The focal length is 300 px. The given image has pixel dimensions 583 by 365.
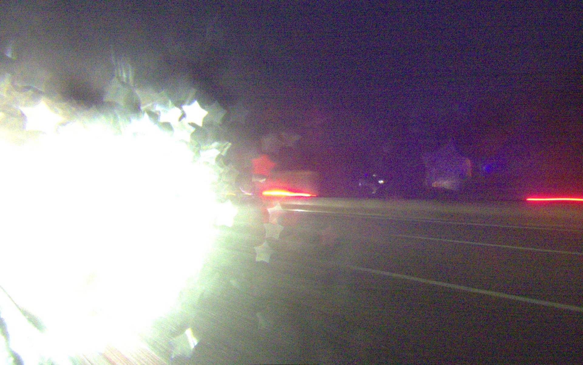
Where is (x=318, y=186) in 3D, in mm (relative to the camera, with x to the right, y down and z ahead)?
(3901, 658, 37906)

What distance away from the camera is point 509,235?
8.11 metres

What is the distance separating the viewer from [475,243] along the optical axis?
7324 millimetres

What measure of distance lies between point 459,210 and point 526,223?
2102mm

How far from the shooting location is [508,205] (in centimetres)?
1097

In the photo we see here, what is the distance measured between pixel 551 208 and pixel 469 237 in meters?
4.60

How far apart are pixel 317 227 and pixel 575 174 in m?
33.4

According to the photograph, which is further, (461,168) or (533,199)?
(461,168)

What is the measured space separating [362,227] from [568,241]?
523cm

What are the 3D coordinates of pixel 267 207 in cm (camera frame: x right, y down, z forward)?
(-118, 158, 1863)

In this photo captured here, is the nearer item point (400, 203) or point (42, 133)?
point (42, 133)

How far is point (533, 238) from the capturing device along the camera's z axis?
7670mm

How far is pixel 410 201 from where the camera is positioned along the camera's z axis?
13285 millimetres

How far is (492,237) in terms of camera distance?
8.00 m

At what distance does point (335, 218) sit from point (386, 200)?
105 inches

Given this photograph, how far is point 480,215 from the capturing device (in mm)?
11455

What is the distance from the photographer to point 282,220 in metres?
12.6

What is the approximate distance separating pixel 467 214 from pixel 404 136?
31.3m

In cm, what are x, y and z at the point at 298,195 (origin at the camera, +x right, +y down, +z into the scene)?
(80, 96, 2100)

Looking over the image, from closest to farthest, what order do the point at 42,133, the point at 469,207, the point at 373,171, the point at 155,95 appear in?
1. the point at 155,95
2. the point at 42,133
3. the point at 469,207
4. the point at 373,171

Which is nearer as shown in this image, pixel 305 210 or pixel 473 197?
pixel 473 197

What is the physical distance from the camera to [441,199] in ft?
40.9

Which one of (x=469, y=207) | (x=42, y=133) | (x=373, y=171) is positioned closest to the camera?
(x=42, y=133)
